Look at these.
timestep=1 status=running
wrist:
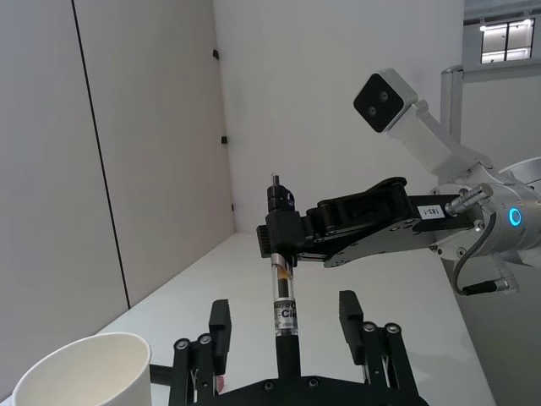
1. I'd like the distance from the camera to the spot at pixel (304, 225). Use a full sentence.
The depth of the spot at pixel (304, 225) is 0.190m.
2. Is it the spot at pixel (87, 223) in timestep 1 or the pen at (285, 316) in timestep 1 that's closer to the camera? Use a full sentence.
Between the spot at pixel (87, 223) in timestep 1 and the pen at (285, 316) in timestep 1, the one closer to the camera is the pen at (285, 316) in timestep 1.
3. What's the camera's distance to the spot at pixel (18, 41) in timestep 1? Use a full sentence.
The distance between the camera and the spot at pixel (18, 41) in timestep 1 comes out to 0.380m.
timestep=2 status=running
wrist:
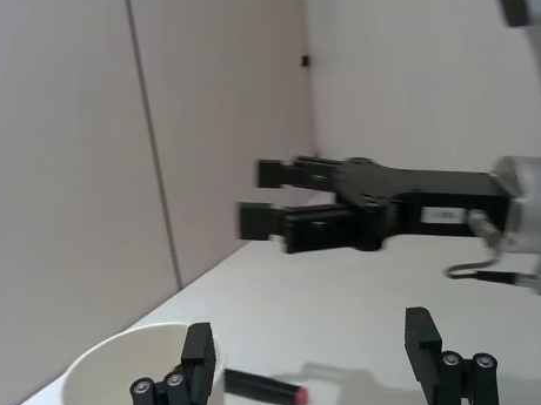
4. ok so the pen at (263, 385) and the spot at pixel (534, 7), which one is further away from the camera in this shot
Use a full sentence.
From the camera's viewpoint, the farther of the pen at (263, 385) and the spot at pixel (534, 7) is the pen at (263, 385).
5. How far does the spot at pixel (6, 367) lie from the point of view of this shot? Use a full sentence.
In camera coordinates, the spot at pixel (6, 367) has a depth of 0.407m.
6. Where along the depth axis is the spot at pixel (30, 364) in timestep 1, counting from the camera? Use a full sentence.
The depth of the spot at pixel (30, 364) in timestep 1 is 0.397m.
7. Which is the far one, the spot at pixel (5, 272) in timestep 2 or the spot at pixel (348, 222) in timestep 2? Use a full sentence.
Looking at the spot at pixel (5, 272) in timestep 2 and the spot at pixel (348, 222) in timestep 2, the one further back is the spot at pixel (5, 272) in timestep 2.
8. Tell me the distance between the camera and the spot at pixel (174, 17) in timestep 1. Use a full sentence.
The distance between the camera and the spot at pixel (174, 17) in timestep 1 comes out to 0.650m.
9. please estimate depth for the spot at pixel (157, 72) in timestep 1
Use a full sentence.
Looking through the camera, the spot at pixel (157, 72) in timestep 1 is about 0.604m away.
